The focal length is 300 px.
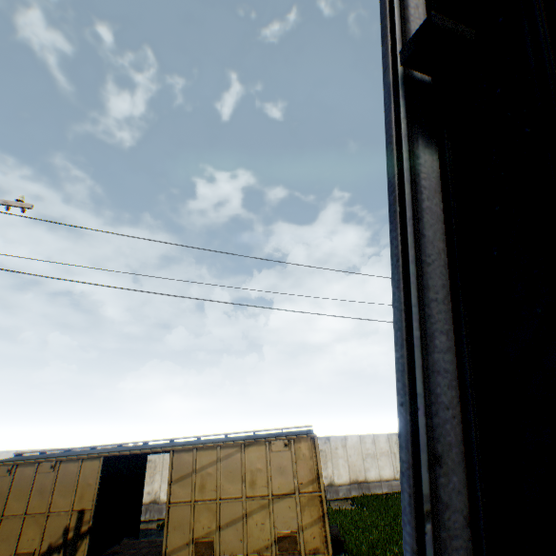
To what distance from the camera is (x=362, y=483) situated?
20902 millimetres

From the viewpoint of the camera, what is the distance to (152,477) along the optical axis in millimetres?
17198

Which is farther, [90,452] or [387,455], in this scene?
[387,455]

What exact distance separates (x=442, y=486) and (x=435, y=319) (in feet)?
2.54

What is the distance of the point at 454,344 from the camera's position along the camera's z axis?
1.61m

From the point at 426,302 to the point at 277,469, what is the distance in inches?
416

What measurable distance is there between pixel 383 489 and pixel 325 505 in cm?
1509

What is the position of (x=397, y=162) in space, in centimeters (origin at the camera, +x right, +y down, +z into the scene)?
(70, -68, 182)

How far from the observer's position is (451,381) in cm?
156

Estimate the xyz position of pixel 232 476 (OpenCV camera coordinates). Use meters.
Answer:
(-1.52, 6.64, 10.16)

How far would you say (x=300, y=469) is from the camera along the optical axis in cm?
1003

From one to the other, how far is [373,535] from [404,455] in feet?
48.3

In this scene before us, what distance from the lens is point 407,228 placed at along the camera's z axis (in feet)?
5.47

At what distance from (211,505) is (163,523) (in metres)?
8.70

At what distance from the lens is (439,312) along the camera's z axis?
162 cm

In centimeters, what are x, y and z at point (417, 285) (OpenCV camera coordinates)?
(73, 4, 161)

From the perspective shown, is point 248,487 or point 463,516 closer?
point 463,516

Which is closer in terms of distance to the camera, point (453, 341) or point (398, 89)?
point (453, 341)

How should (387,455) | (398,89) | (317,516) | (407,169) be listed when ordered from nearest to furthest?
(407,169)
(398,89)
(317,516)
(387,455)

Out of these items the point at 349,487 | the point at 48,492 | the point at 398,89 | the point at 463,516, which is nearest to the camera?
the point at 463,516

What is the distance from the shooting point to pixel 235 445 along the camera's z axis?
34.8ft

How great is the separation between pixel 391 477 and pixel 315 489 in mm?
15692

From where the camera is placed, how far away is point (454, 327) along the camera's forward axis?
5.33 ft
